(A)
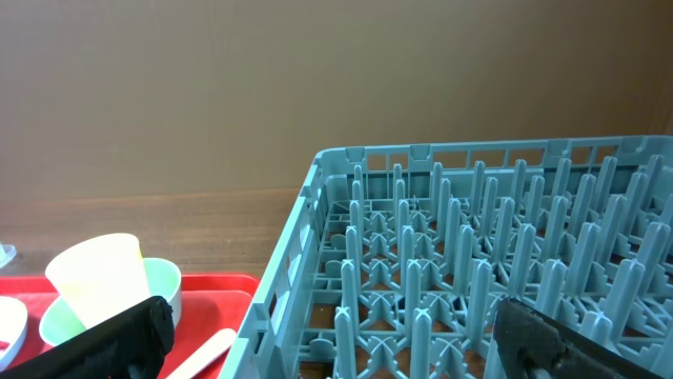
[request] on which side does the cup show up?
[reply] left
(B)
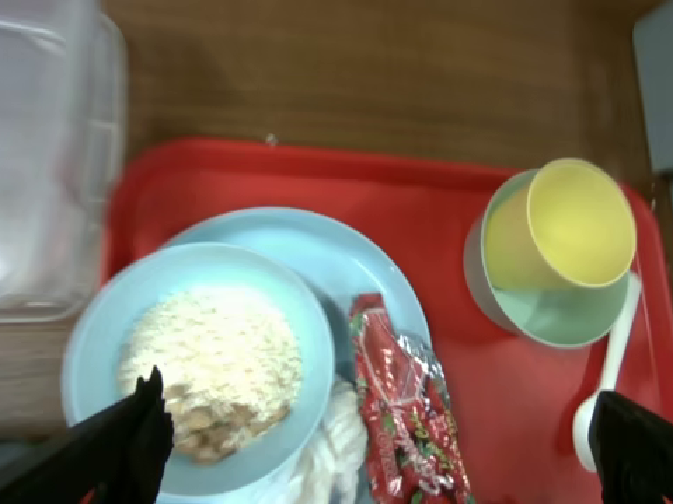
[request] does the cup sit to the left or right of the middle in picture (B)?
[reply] right
